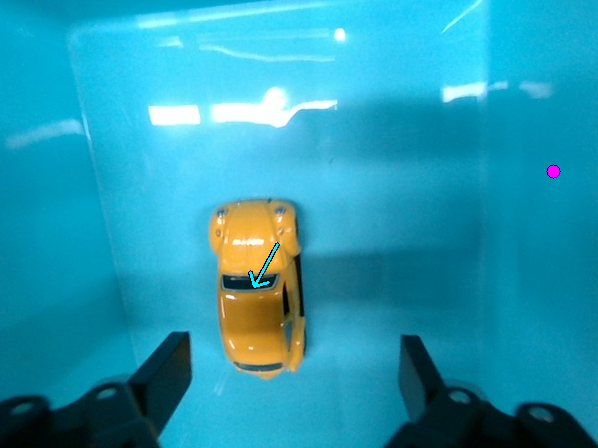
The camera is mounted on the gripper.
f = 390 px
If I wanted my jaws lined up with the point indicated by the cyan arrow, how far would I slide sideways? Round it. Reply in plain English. For the point indicated by the cyan arrow: 1 inch left.
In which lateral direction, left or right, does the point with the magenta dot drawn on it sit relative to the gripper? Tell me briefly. Right, judging by the image.
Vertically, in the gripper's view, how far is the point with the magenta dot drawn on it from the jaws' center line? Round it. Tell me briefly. Jog 3 inches up.
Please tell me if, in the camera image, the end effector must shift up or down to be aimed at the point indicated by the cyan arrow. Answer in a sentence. It has to go up to point at the point indicated by the cyan arrow.
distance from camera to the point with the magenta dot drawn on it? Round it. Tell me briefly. 6 inches from the camera.
